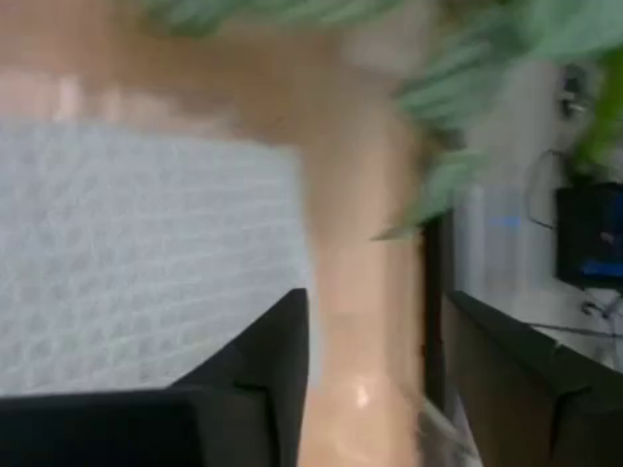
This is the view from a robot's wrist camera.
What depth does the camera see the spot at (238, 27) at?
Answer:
Maybe 18.1cm.
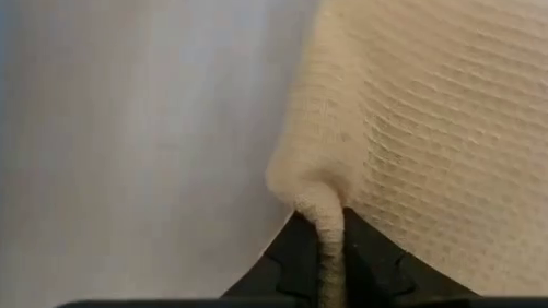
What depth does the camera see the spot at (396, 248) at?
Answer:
Maybe 7.5cm.
